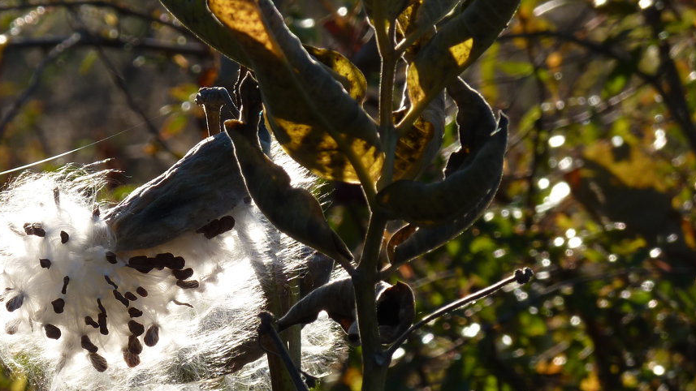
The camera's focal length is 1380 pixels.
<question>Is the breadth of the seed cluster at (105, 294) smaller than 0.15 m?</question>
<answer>yes</answer>
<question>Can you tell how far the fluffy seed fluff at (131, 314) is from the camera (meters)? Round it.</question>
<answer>0.63</answer>
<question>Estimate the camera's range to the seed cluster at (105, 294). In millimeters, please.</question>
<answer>618</answer>
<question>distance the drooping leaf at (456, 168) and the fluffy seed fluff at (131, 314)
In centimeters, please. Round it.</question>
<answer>18</answer>
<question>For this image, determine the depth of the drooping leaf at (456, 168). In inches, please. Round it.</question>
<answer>20</answer>
